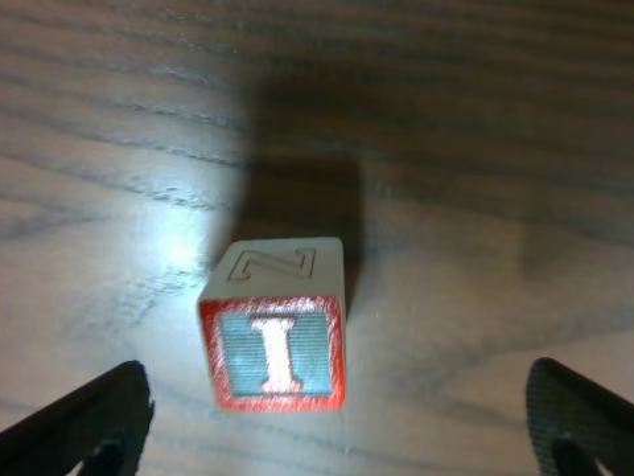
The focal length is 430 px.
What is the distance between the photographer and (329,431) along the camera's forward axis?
13.7 centimetres

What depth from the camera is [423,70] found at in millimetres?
96

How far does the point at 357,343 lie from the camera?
0.124 m

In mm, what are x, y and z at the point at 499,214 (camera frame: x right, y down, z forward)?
(47, -6, 107)

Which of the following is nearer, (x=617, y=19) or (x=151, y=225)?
(x=617, y=19)

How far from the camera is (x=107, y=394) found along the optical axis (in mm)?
84

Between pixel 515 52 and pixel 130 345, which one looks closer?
pixel 515 52

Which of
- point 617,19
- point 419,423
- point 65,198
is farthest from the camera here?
point 419,423

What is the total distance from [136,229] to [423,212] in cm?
7.5

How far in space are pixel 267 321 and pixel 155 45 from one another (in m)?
0.067

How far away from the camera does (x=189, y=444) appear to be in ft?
0.469

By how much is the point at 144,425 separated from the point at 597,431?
0.296ft

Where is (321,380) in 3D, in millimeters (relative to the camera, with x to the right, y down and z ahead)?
(1, 31, 93)

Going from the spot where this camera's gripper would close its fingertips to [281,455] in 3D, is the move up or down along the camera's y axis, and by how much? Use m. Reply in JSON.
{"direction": "down", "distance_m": 0.038}

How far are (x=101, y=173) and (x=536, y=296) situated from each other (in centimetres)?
11.9

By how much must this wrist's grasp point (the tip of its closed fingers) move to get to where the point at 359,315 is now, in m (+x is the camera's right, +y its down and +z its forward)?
(0.009, -0.013, 0.026)

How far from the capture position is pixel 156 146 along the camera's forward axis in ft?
0.348

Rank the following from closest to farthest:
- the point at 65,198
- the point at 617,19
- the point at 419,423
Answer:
1. the point at 617,19
2. the point at 65,198
3. the point at 419,423

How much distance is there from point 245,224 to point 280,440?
75mm

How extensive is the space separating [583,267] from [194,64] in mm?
110

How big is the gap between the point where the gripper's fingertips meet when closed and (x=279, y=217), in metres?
0.045

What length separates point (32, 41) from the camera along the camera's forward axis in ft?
0.324

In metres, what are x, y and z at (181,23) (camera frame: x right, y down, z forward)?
(-0.030, -0.048, 0.095)

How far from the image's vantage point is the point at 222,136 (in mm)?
104

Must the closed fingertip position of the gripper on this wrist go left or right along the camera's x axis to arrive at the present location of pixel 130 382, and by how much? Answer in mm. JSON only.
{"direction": "left", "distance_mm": 42}

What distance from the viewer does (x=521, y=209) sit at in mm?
106

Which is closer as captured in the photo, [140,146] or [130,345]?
[140,146]
